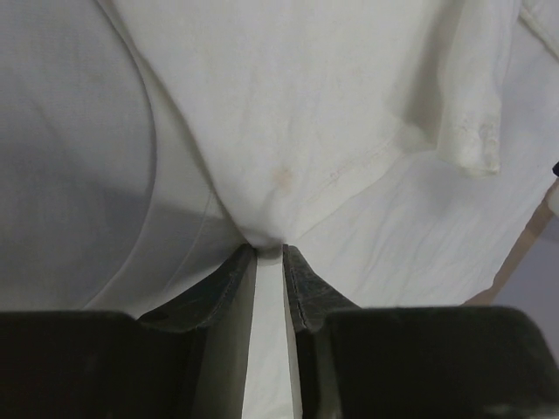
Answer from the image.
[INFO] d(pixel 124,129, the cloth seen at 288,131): 5.7 cm
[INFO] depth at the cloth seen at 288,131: 12.7 cm
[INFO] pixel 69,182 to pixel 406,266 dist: 25.4 cm
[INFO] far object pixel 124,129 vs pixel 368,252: pixel 368,252
